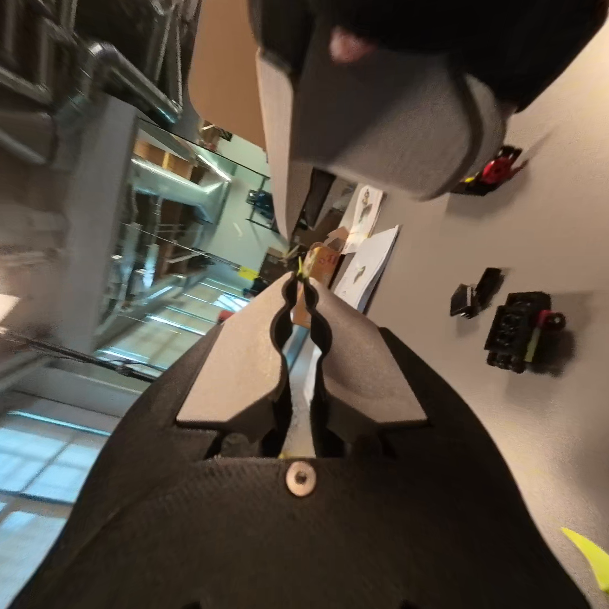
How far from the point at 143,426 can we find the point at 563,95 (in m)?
0.27

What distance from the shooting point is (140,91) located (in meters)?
2.44

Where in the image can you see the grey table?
(494, 428)

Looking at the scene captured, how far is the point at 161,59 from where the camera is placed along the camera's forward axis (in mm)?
2687

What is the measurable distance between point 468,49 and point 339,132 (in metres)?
0.03

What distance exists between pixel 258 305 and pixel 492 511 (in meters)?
0.09

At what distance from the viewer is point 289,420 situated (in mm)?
432

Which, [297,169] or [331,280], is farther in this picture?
[331,280]

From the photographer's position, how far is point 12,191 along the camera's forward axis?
2240 mm

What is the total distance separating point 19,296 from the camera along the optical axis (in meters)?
2.62

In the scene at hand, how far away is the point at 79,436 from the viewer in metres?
2.80

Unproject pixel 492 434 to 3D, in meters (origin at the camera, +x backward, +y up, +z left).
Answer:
(-0.124, -0.063, -0.091)

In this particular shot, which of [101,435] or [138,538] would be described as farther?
[101,435]

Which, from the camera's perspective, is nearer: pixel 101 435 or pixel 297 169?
pixel 297 169

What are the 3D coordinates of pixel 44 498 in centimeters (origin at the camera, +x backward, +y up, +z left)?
(-221.1, -168.1, 224.7)

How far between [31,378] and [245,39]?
3.97m

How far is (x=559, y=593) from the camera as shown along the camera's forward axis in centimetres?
4.0

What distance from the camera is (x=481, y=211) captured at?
0.19 metres
